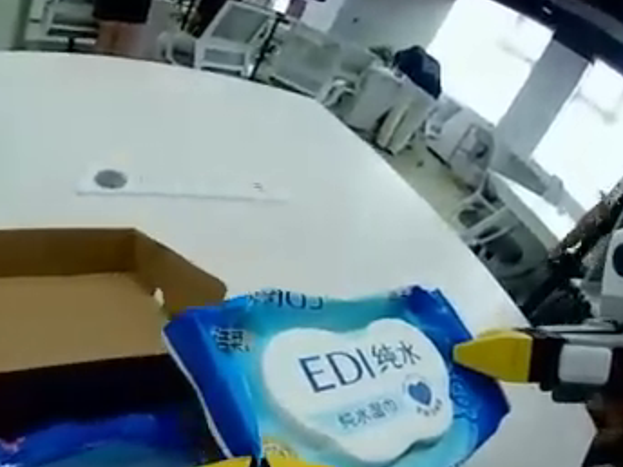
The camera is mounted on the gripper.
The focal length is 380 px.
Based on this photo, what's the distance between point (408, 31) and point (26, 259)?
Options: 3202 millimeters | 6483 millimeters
6483 millimeters

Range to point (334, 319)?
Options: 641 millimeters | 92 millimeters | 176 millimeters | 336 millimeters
176 millimeters

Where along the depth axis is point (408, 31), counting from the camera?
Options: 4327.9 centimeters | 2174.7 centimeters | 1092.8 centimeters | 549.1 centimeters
549.1 centimeters

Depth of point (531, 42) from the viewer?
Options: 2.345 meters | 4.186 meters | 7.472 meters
4.186 meters

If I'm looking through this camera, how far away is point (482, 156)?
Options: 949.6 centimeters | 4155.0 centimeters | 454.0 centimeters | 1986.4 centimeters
454.0 centimeters

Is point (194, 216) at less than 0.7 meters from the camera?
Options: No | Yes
Yes

